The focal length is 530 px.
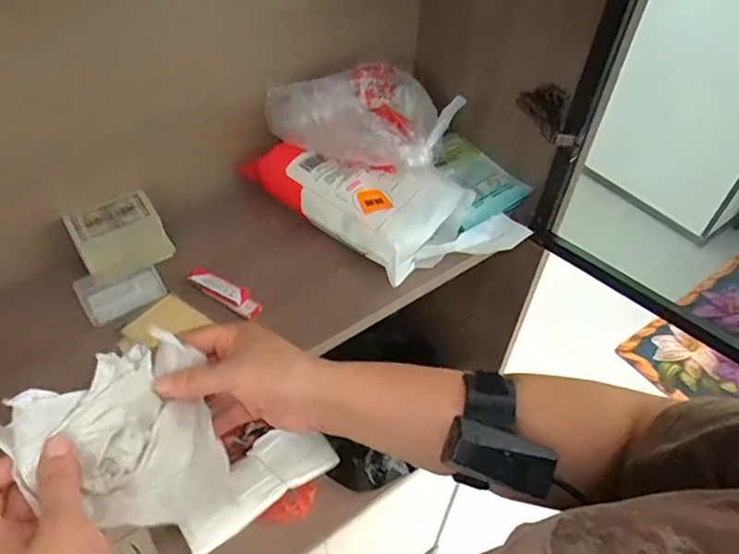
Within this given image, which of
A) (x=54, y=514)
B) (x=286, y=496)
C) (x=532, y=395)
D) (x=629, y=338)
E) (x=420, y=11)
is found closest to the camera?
(x=54, y=514)

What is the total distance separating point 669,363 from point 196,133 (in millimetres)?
2279

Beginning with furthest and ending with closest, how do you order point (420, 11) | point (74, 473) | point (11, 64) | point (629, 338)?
point (629, 338) → point (420, 11) → point (11, 64) → point (74, 473)

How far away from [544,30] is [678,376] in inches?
85.06

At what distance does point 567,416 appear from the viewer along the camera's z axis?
374 millimetres

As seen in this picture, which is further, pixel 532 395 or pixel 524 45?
pixel 524 45

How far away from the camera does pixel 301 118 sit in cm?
60.9

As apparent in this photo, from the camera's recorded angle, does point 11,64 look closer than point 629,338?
Yes

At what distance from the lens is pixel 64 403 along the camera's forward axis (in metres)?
0.339

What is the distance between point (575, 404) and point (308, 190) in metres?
0.364

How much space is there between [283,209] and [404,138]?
0.173 metres

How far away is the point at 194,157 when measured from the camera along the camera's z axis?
63.5cm

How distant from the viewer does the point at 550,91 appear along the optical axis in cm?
59.1

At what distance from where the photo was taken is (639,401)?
370mm

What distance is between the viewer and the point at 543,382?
1.304ft

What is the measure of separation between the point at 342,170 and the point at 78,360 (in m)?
0.378

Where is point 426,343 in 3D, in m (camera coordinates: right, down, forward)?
(0.107, 0.126, 1.005)

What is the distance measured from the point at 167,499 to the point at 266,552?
1.987ft

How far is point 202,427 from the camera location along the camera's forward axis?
1.333 ft

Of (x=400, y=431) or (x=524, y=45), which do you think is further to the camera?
(x=524, y=45)

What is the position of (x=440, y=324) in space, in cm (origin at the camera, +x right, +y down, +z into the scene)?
(12.6, 8.5, 95.4)

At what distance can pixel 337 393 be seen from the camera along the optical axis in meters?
0.374

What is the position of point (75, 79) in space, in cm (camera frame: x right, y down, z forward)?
(-32.0, -21.5, 58.2)
